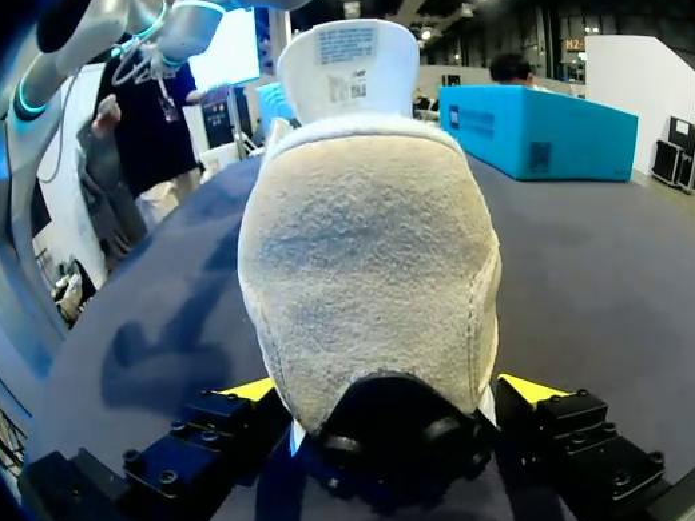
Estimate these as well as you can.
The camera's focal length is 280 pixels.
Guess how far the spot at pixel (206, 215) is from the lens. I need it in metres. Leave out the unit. 0.428
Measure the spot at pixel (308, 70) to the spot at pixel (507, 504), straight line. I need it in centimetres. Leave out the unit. 22.0
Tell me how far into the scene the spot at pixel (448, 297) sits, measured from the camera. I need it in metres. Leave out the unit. 0.064
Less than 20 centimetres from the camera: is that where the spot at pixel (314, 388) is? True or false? true
